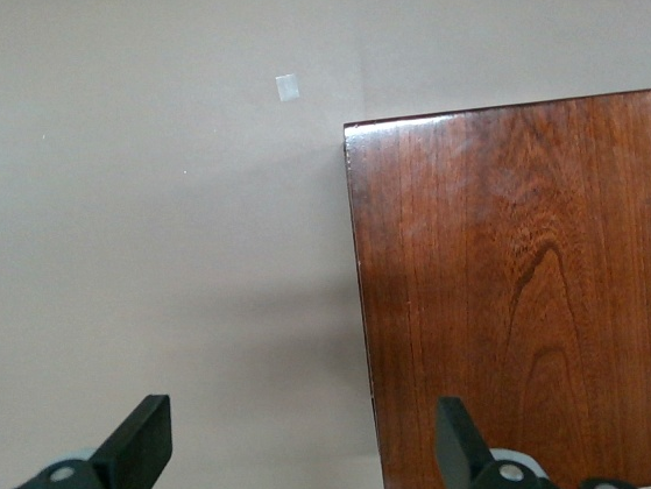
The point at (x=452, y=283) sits 0.368 metres from the camera.
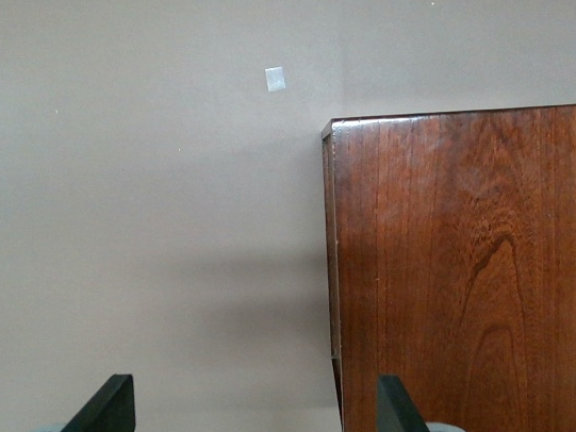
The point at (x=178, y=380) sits 0.629 metres from the camera.
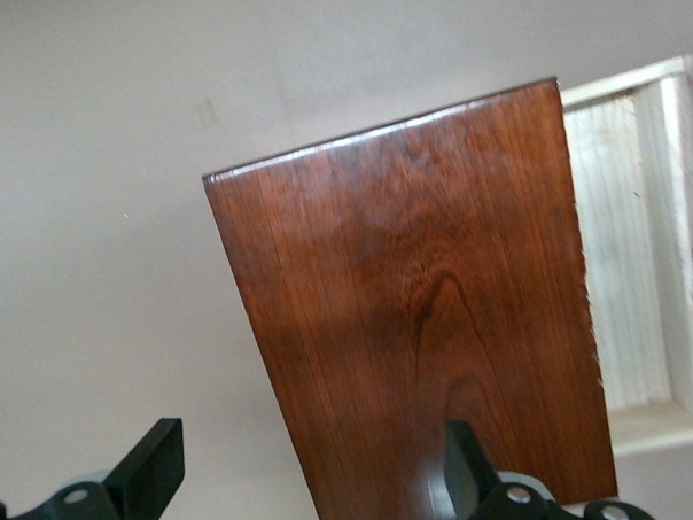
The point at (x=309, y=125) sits 0.510 metres from the camera.
